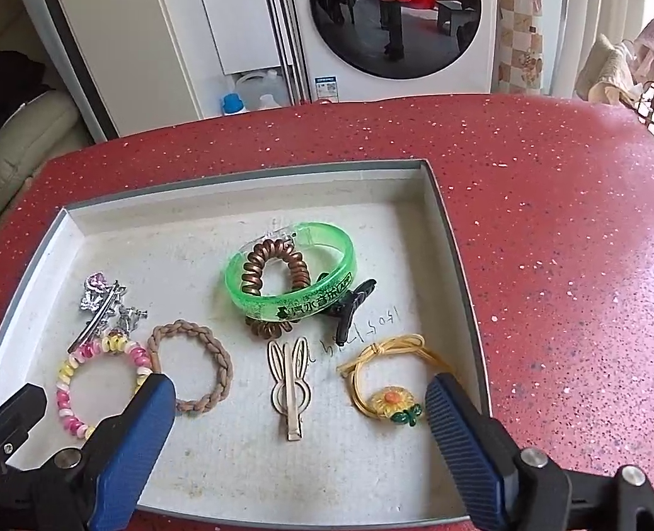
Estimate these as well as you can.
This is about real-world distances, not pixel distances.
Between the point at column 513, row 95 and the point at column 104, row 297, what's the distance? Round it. The 3D distance between the point at column 513, row 95 and the point at column 104, row 297 comes to 44 centimetres.
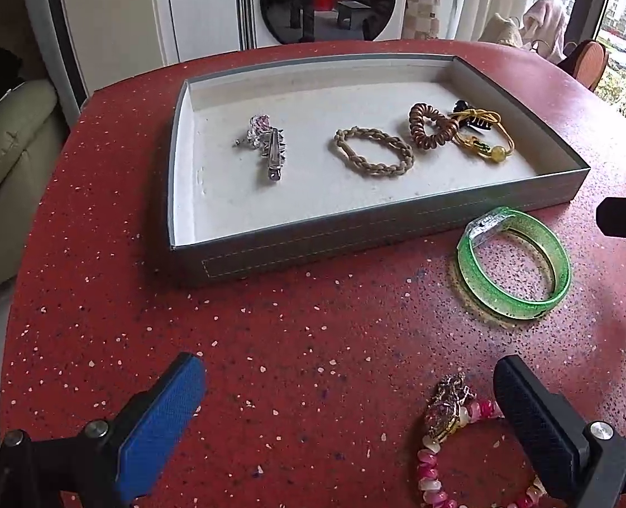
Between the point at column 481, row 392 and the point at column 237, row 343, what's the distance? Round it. The 3D distance between the point at column 481, row 392 and the point at column 237, row 343 comes to 12 centimetres.
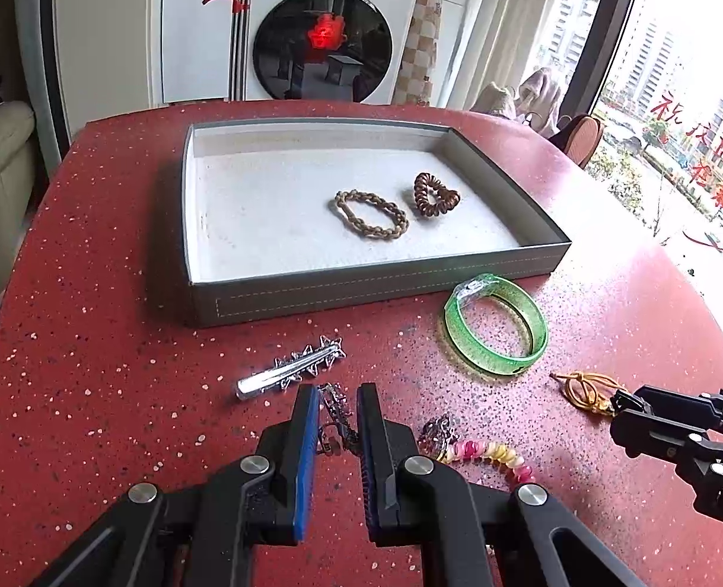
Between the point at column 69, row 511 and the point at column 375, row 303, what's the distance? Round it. The 3D distance between the point at column 69, row 511 and the point at column 375, row 303 comes to 21 centimetres.
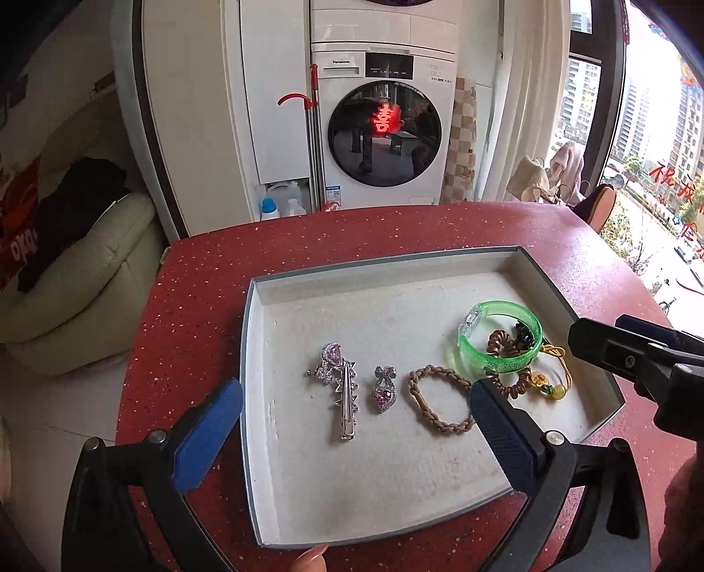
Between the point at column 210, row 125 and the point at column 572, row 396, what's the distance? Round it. The 3D distance between the point at column 210, row 125 and the point at column 572, row 396 comes to 96 centimetres.
